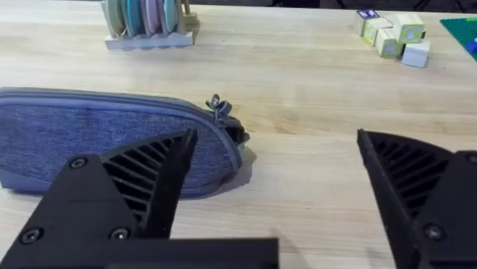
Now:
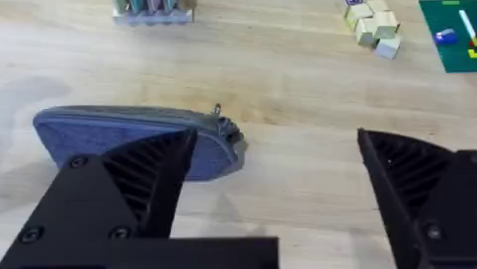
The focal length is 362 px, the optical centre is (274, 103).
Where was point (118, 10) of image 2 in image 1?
[111, 33]
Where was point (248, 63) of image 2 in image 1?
[255, 77]
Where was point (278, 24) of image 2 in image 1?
[288, 44]
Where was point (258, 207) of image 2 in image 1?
[271, 229]
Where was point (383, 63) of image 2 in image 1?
[414, 72]
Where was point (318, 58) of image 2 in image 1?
[336, 70]
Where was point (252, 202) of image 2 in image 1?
[262, 223]
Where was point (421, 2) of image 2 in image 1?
[443, 21]
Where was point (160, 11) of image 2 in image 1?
[158, 34]
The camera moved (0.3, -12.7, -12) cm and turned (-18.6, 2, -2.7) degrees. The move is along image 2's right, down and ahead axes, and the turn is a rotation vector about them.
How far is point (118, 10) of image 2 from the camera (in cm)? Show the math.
Match in image 1: (111, 33)
Lens distortion: small
Without the rotation = (111, 33) rotated by (18.6, -2, 2.7) degrees = (79, -115)
Disparity in y = -115 − 10 = -125 px
Pixels from centre = -115 − 103 = -218 px
Depth = (focal length × move down − pixels from centre × move ahead) / disparity = (362 × (-12.7) − (-218) × (-12)) / (-125) = (-4597.4 − 2616) / (-125) = -7213.4 / (-125) = 57.7 cm
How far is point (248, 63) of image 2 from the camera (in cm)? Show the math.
Match in image 1: (255, 77)
Lens distortion: small
Without the rotation = (255, 77) rotated by (18.6, -2, 2.7) degrees = (244, -50)
Disparity in y = -50 − 63 = -113 px
Pixels from centre = -50 − 103 = -153 px
Depth = (focal length × move down − pixels from centre × move ahead) / disparity = (362 × (-12.7) − (-153) × (-12)) / (-113) = (-4597.4 − 1836) / (-113) = -6433.4 / (-113) = 56.9 cm
